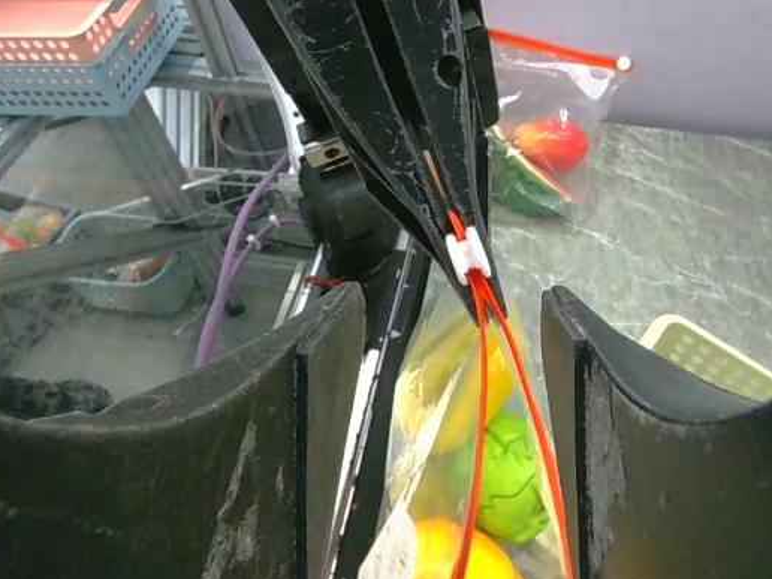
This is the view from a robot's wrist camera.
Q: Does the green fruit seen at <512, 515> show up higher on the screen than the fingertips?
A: no
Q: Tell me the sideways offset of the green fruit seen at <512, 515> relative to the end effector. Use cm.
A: right: 2.4
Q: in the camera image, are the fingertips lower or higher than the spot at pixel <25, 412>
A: higher
